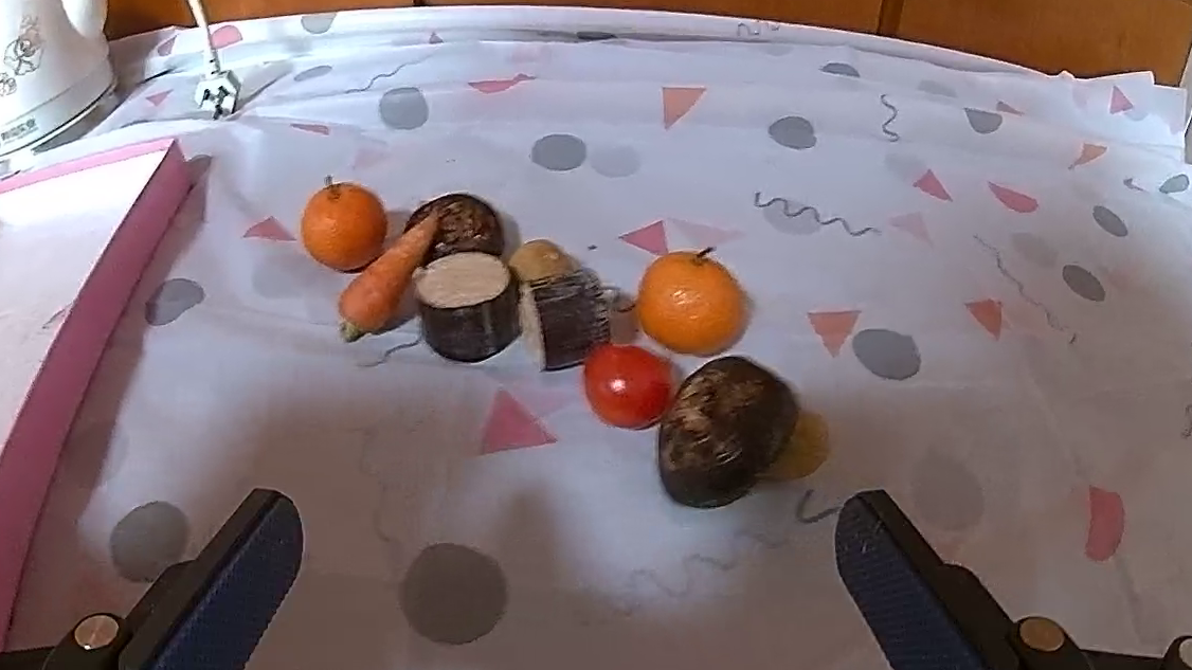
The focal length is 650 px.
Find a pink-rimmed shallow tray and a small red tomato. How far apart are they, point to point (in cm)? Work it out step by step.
Pink-rimmed shallow tray: pixel (7, 308), depth ≈ 24.7 cm
Small red tomato: pixel (631, 390), depth ≈ 20.6 cm
Gap across the image ≈ 31.2 cm
Depth gap = 24.7 − 20.6 = 4.1 cm
Straight-line distance = √(gap across the image² + depth gap²) = √(31.2² + 4.1²) = 31.5 cm
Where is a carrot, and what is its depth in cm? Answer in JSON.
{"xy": [372, 293], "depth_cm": 23.9}
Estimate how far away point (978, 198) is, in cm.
32.7
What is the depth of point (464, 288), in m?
0.231
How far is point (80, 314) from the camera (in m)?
0.208
